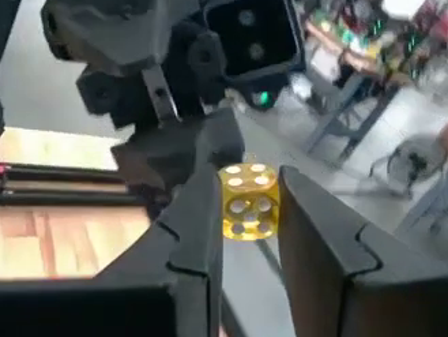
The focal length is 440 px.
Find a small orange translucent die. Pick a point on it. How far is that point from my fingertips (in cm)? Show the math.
Where the fingertips would meet: at (254, 186), depth ≈ 10.9 cm
Small orange translucent die: at (249, 183), depth ≈ 10.3 cm
Ahead = object depth − fingertip depth = 10.3 − 10.9 = -0.6 cm
Right of the fingertips ≈ -0.2 cm
Down from the fingertips ≈ -0.2 cm
Straight-line distance = √(ahead² + right² + down²) = √((-0.6)² + (-0.2)² + (-0.2)²) = 0.7 cm
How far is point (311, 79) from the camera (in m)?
3.769
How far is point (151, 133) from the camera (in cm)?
24.2
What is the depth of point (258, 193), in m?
0.101
